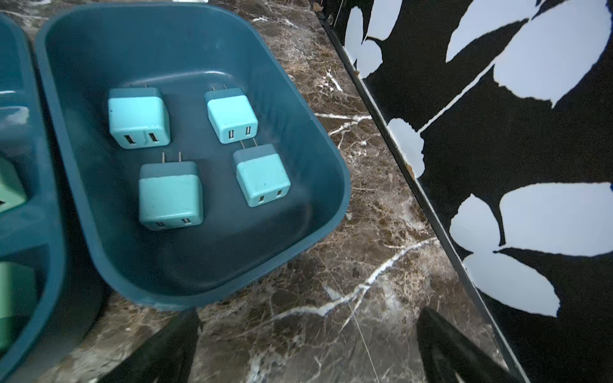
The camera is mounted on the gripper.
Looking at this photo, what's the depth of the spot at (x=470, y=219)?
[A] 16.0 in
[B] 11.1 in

B

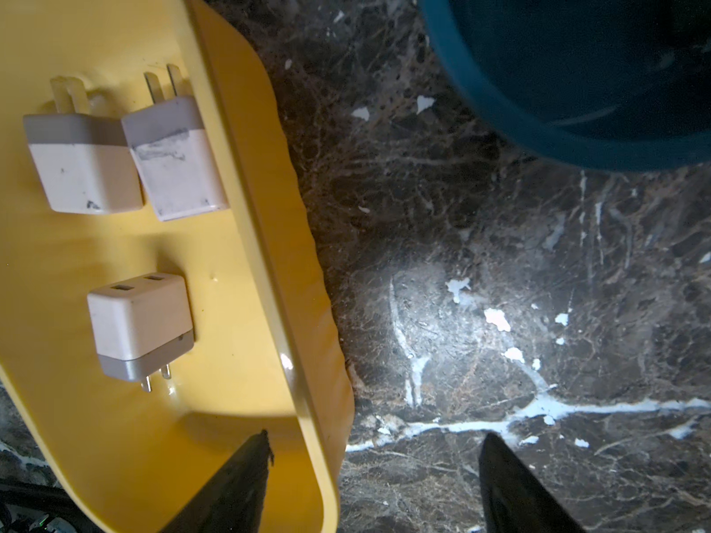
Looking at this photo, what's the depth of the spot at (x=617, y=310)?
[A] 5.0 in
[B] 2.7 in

A

